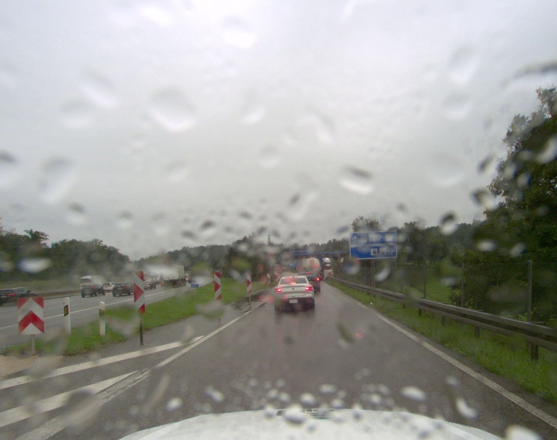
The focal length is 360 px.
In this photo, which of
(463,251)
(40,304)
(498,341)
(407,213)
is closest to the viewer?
(498,341)

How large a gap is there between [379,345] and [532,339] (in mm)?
2835

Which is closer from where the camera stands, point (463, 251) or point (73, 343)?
point (73, 343)

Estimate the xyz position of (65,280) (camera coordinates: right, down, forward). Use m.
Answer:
(-4.47, 1.30, 7.71)

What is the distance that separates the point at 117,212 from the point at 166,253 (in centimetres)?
140

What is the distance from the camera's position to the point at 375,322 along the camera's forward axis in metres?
10.3

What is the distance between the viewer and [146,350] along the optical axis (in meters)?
7.72

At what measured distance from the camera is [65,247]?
7.91 metres

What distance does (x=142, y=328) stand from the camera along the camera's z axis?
35.5ft

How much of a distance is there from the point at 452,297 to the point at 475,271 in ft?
5.63

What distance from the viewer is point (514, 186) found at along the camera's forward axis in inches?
366

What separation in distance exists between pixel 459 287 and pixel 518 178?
11.5ft

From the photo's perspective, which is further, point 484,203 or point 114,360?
point 484,203

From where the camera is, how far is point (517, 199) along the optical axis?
9334 mm

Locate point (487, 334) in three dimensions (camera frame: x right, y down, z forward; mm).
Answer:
(4499, 2414, 7119)

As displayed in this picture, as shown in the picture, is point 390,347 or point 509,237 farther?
point 509,237

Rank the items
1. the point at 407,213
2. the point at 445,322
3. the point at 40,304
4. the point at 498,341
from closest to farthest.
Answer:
the point at 498,341 → the point at 40,304 → the point at 445,322 → the point at 407,213

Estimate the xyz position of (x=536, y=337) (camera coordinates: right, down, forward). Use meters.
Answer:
(3.69, 1.65, 4.67)

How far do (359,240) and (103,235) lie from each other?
27.8 m

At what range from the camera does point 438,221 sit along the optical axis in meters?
31.6

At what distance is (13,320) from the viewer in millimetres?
7271

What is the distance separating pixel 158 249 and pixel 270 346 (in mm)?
3637

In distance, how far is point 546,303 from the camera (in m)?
7.49
